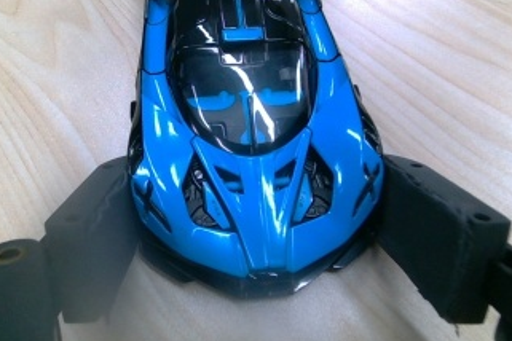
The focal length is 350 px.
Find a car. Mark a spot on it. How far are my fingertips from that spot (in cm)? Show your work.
Where the fingertips would meet: at (253, 177), depth ≈ 11.2 cm
Car: at (256, 163), depth ≈ 7.6 cm
Forward = object depth - fingertip depth = 7.6 - 11.2 = -3.6 cm
Right of the fingertips ≈ -0.2 cm
Down from the fingertips ≈ -0.5 cm
Straight-line distance = sqrt(forward^2 + right^2 + down^2) = sqrt((-3.6)^2 + (-0.2)^2 + (-0.5)^2) = 3.6 cm
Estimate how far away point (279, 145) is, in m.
0.077
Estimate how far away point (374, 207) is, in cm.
8.0
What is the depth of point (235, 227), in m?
0.073
